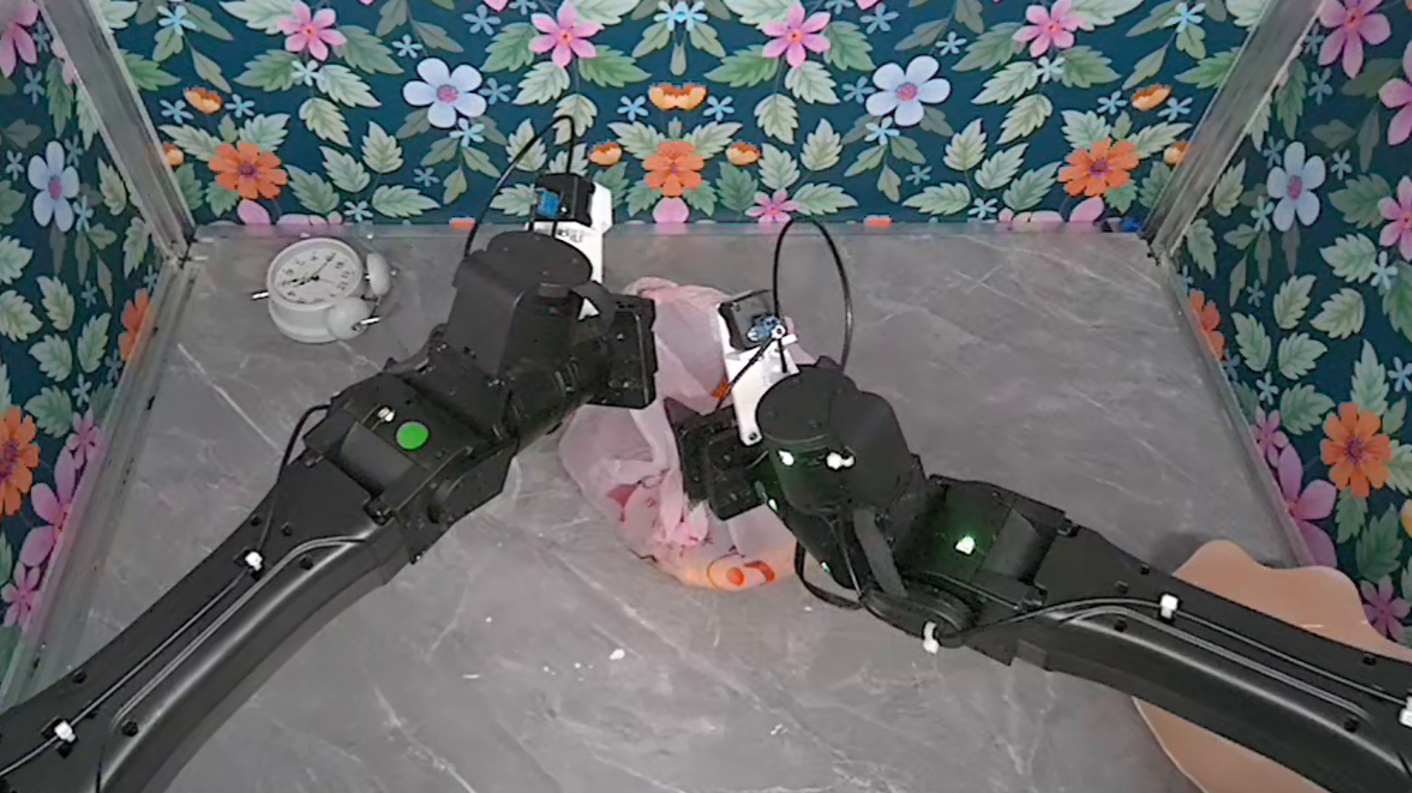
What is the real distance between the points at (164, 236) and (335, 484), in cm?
87.7
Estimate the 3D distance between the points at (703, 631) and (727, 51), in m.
0.584
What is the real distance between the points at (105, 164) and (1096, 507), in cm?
108.8
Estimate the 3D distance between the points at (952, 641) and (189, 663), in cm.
36.3
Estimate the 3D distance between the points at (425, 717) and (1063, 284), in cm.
83.7
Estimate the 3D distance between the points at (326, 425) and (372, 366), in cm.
61.5
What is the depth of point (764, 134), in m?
1.167
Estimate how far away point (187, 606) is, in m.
0.449
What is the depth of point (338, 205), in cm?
124.5
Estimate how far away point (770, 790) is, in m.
0.841
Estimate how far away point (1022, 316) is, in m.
1.163
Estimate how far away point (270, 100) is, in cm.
112.6
